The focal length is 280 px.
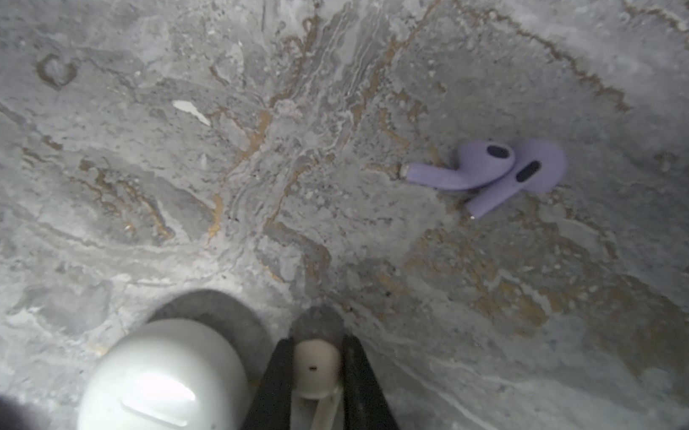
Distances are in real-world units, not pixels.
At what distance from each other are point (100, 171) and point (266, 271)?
6.8 centimetres

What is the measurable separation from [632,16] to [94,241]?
7.93 inches

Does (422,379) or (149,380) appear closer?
(149,380)

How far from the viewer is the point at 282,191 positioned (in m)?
0.10

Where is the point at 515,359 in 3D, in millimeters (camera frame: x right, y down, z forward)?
(57, 45, 106)

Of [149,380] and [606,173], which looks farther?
[606,173]

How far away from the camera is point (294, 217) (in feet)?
0.32

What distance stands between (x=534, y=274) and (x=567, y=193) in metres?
0.03

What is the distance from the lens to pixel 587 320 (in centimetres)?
10.7

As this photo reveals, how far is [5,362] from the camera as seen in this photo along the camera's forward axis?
0.302 ft

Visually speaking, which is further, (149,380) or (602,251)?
(602,251)

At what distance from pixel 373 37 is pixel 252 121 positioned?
1.99 inches

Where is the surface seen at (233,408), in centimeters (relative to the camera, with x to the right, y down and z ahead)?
(-3.2, 5.2, 8.2)

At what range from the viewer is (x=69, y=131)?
90mm

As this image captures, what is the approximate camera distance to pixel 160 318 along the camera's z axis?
0.10 metres

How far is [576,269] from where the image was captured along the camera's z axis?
106 millimetres

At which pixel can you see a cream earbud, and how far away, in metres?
[316, 371], 0.093 metres

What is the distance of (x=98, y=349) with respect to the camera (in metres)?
0.10

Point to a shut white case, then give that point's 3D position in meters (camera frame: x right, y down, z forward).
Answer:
(164, 385), at (-0.051, 0.045, 0.079)
